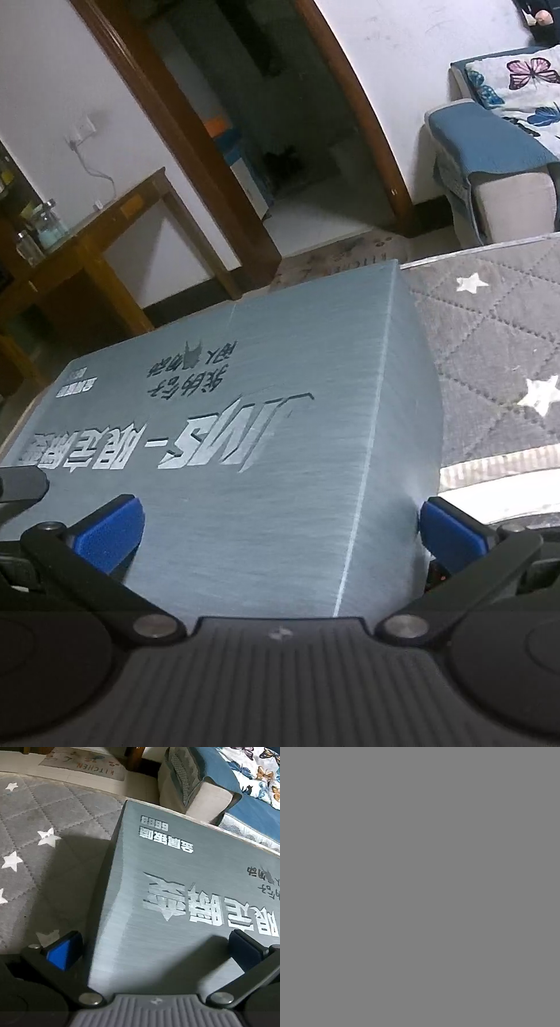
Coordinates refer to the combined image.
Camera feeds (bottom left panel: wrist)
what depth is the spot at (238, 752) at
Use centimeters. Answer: Looks like 132.3 cm.
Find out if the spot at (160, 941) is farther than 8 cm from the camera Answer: Yes.
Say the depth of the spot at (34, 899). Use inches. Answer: It's 7.8 in away.
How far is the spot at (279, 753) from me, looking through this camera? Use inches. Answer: Estimated at 54.0 in.
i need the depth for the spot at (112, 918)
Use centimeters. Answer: The depth is 13.5 cm.
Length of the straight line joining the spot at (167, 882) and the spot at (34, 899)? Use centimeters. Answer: Around 12.5 cm.
